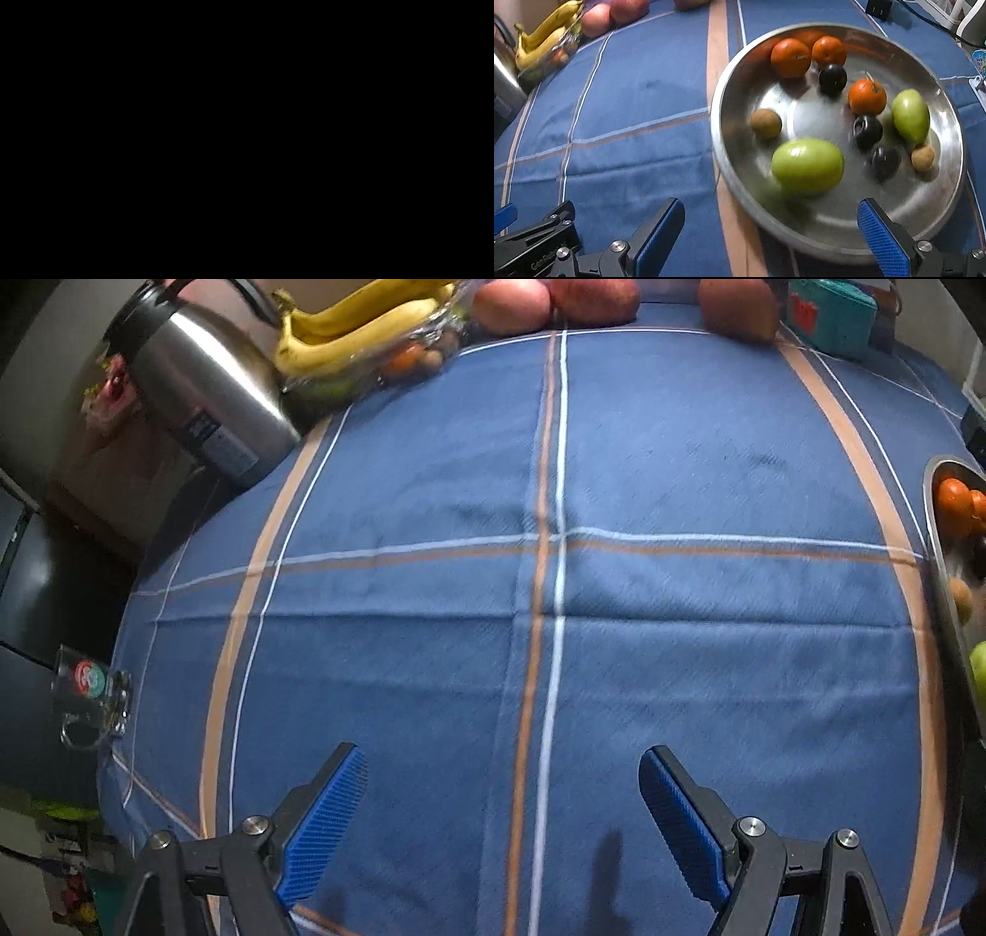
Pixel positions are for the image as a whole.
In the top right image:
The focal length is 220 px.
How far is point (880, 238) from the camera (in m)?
0.082
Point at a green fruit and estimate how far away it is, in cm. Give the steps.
Pixel: (807, 166)
Edge pixels: (770, 166), (844, 166)
Size in the image = 844 - 770 = 74 px
Actual size: about 5.1 cm
Distance = focal length * actual size / size in the image = 220 * 5.1 / 74 = 15.2 cm
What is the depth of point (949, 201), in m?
0.123
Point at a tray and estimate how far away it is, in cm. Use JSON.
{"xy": [946, 121], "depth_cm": 16.7}
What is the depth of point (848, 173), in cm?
17.2
